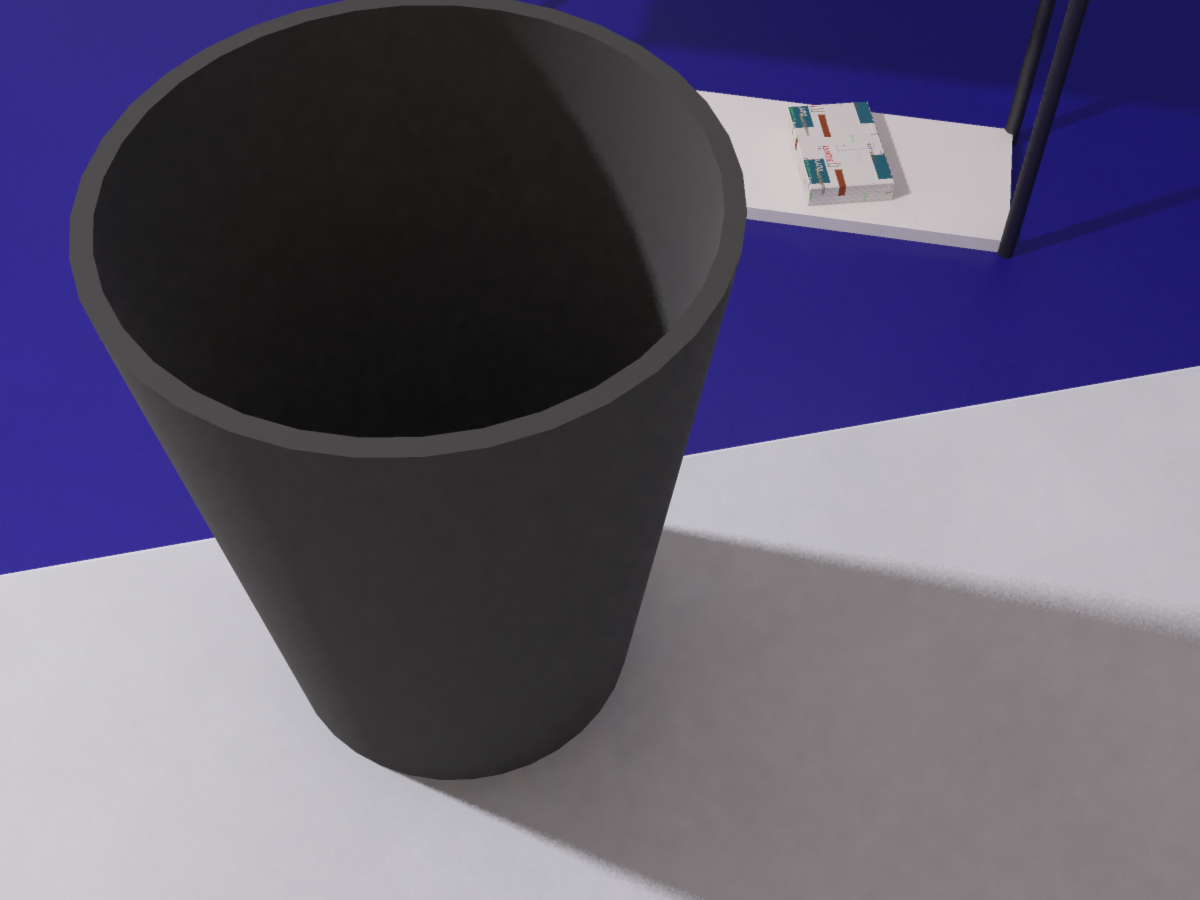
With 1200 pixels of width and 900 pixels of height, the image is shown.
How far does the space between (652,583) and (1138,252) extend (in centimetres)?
123.1

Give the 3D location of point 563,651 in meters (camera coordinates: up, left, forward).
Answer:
(-0.031, 0.006, 0.241)

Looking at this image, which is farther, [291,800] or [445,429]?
[445,429]

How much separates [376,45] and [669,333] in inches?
3.06

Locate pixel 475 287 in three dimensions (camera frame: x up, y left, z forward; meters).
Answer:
(0.028, 0.022, 0.271)

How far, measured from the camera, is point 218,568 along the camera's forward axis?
301 mm

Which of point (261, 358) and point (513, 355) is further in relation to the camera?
point (513, 355)

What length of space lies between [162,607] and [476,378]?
0.075 metres

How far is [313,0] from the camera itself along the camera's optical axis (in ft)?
5.383

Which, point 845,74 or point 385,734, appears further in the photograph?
point 845,74

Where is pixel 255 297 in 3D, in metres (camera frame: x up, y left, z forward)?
(0.025, 0.056, 0.252)

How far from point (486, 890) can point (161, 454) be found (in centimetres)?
105.9

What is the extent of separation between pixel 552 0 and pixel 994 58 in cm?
46.1

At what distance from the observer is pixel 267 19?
1.620m

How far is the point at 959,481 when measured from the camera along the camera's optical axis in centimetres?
31.6

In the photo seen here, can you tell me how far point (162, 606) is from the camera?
29.6cm

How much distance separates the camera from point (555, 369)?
278 millimetres

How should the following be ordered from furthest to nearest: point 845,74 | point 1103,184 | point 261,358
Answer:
point 845,74 → point 1103,184 → point 261,358

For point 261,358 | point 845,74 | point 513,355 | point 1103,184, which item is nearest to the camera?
point 261,358

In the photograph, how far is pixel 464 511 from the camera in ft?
0.633

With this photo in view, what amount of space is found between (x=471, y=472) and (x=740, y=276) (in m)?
1.226

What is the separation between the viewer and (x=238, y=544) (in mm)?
217

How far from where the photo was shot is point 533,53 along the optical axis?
0.236m
